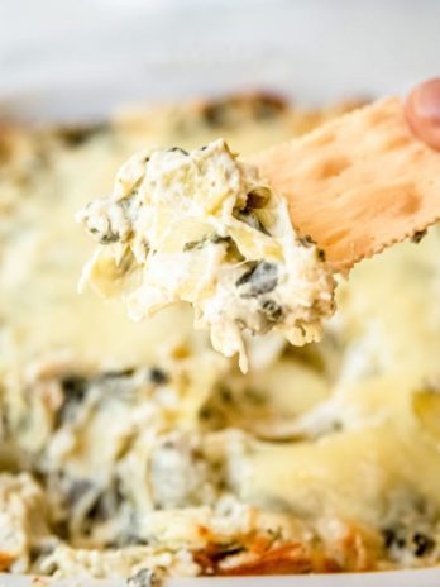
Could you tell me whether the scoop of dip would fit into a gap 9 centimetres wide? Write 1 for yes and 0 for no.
1

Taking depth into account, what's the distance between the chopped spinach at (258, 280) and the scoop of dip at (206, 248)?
About 1.5 centimetres.

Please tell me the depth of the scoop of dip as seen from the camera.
About 37.6 centimetres.

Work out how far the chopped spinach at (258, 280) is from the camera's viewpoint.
About 37.2 centimetres.

